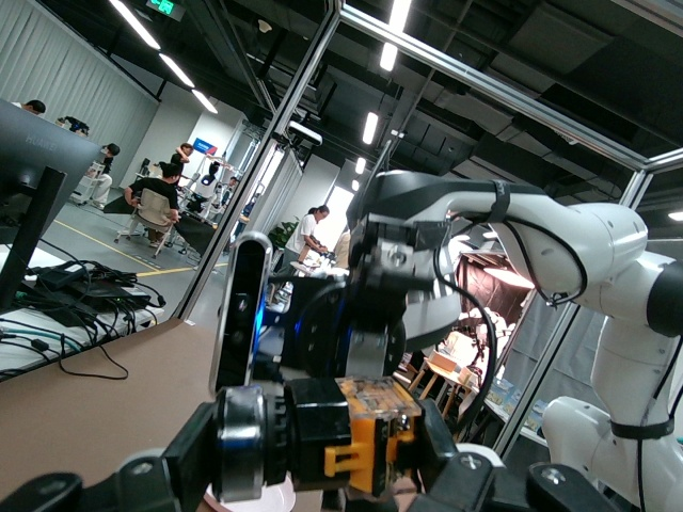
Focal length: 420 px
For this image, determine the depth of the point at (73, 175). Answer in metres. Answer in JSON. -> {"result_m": 1.045}
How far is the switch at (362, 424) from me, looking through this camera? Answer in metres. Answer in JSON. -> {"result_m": 0.133}
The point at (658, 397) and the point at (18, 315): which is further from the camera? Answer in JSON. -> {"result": "point at (18, 315)"}
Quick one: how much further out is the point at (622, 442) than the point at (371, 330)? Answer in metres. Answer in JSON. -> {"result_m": 0.368}
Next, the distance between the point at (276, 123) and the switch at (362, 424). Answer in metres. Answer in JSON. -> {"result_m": 1.316}
